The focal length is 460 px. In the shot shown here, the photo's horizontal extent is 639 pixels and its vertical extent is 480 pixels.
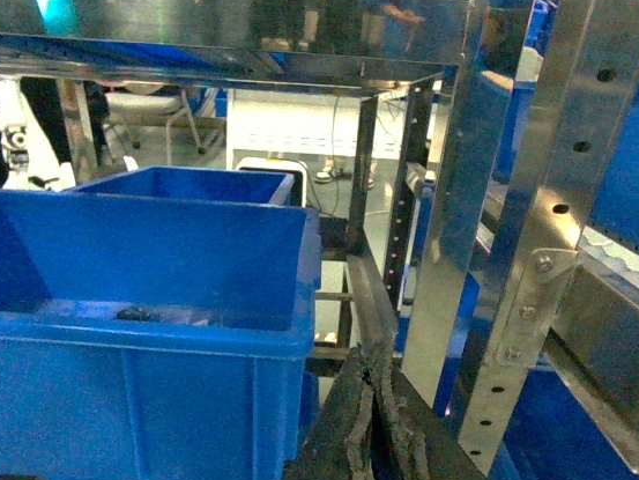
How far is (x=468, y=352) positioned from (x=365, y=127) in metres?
0.660

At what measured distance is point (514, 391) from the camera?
1.453 feet

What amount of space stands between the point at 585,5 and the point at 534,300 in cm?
22.2

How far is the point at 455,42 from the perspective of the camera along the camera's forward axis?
27.0cm

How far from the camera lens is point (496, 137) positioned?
0.298 m

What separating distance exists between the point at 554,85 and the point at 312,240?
0.984 ft

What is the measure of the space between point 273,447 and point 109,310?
425 millimetres

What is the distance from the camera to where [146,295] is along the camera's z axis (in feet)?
2.302

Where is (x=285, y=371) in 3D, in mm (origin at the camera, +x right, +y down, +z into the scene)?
(-25, 100, 349)

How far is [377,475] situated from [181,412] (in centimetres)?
31.9

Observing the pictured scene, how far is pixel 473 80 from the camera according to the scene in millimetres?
283

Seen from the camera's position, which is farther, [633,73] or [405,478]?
[633,73]

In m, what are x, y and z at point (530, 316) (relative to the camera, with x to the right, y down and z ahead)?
(0.184, 0.066, 0.397)

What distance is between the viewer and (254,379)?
34.2cm

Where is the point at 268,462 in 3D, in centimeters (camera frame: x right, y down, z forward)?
(-4.2, 18.4, 37.7)

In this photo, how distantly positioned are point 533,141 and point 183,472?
38.5cm

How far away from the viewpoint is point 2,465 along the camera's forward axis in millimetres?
386

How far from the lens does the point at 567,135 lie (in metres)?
0.322

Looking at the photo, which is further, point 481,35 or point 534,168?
point 534,168

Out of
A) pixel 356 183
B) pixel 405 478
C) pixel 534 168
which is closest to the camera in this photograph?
pixel 405 478

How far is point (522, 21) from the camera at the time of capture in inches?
10.50

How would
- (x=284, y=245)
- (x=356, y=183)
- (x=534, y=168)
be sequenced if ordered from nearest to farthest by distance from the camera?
(x=534, y=168)
(x=284, y=245)
(x=356, y=183)

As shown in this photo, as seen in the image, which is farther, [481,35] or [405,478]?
[481,35]
